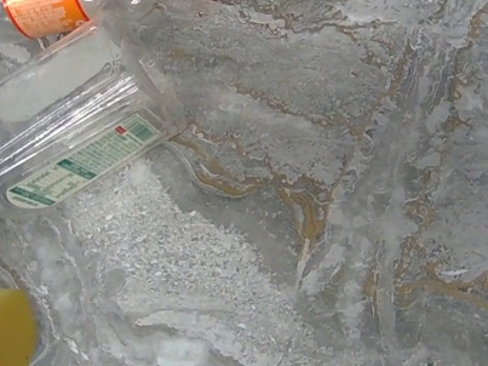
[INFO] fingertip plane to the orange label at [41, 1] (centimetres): 19.8
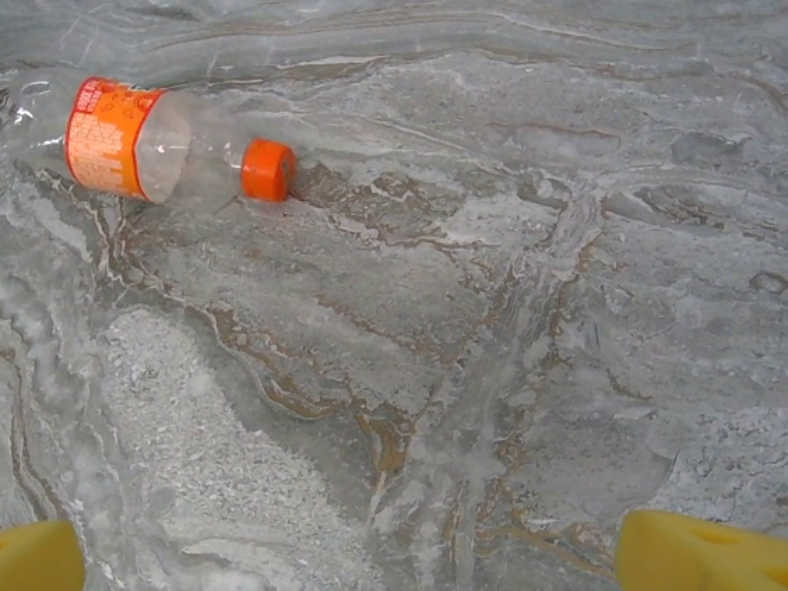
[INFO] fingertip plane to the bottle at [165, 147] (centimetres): 21.6
